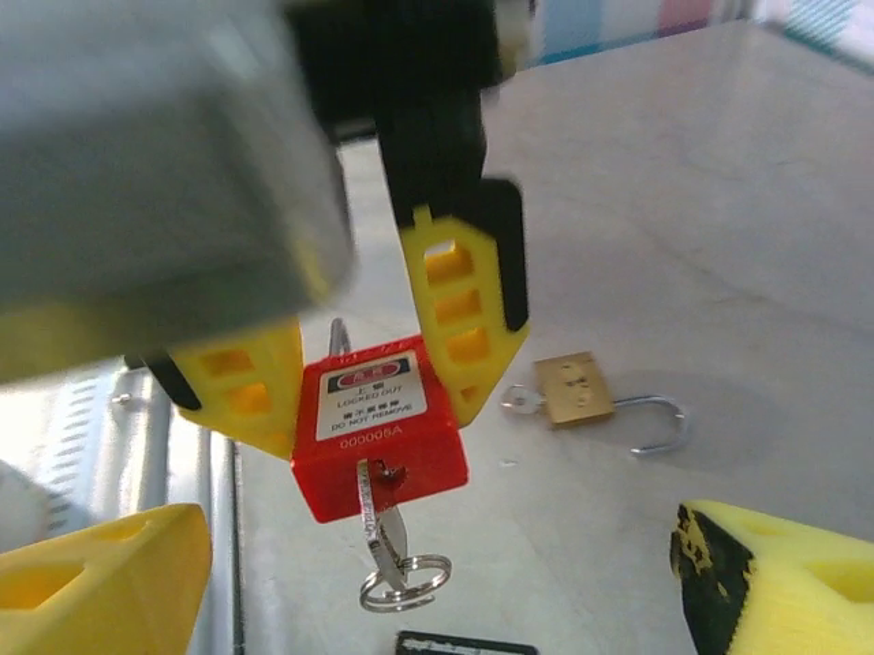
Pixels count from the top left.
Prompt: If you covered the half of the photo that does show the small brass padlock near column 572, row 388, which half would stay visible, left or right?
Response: left

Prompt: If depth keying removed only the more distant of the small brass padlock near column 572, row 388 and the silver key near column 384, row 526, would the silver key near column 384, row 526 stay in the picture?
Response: yes

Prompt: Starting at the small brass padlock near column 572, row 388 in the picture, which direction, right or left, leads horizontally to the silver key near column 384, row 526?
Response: left

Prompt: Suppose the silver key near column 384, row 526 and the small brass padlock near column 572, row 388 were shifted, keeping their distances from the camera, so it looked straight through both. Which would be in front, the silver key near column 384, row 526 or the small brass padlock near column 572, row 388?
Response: the silver key

